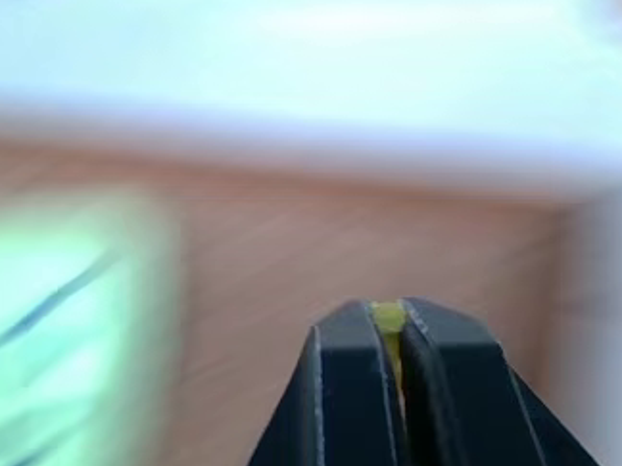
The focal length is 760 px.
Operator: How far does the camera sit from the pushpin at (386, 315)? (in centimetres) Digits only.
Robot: 9.2
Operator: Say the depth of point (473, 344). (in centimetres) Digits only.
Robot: 7.7
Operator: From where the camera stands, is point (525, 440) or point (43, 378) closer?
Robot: point (525, 440)
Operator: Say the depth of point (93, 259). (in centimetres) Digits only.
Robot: 20.0
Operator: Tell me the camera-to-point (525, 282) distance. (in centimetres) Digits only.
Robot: 17.6
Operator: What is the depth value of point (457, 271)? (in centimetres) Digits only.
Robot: 18.2
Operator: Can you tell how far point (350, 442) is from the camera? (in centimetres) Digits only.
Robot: 6.6
